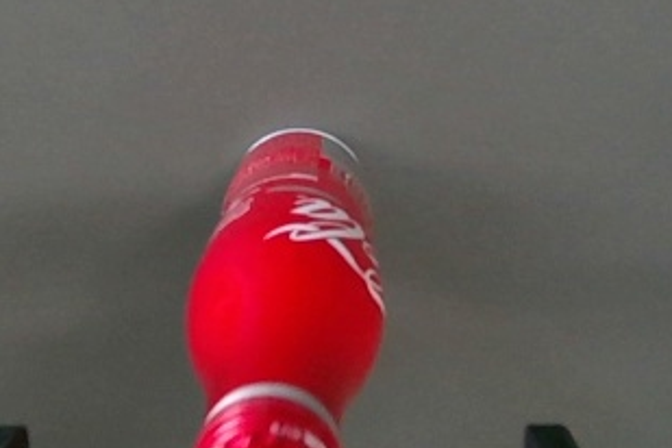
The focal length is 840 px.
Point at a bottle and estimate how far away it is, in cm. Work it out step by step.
Location: (283, 314)
Opposite edges: (190, 351), (377, 351)
Size in the image = 377 - 190 = 187 px
True size ≈ 4.0 cm
Depth = focal length × true size / size in the image = 840 × 4.0 / 187 = 18.0 cm
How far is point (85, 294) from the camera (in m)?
0.322
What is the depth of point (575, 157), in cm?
31.0
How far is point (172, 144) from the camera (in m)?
0.308
